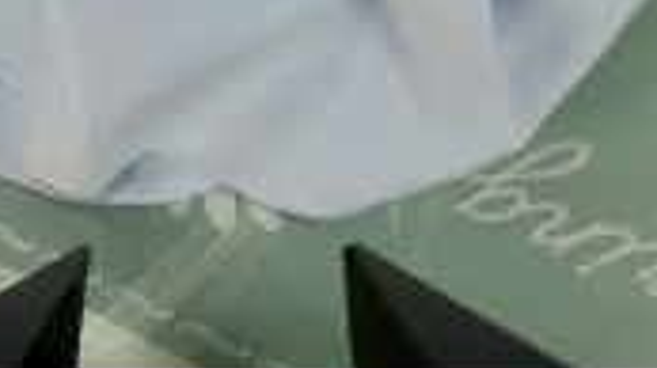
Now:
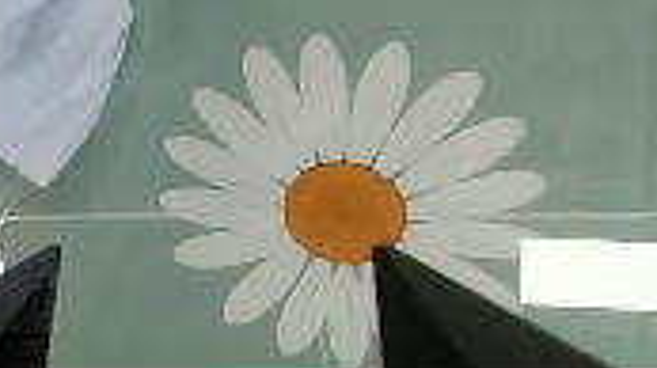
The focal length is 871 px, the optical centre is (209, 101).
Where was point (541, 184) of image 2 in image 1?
out of view
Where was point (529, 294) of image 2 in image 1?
out of view
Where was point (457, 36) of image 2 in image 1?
out of view
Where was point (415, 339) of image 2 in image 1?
on the gripper
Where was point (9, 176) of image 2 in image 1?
out of view
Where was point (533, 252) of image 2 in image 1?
out of view
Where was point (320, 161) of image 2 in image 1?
out of view
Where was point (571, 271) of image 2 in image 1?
out of view
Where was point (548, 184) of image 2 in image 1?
out of view
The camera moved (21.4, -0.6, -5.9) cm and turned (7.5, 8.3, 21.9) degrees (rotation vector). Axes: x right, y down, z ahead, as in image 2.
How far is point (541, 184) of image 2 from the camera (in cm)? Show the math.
Match in image 1: out of view, so can't triangulate
Estimated depth ≈ 25.8 cm
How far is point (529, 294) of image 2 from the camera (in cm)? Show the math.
Match in image 1: out of view, so can't triangulate
Estimated depth ≈ 27.2 cm
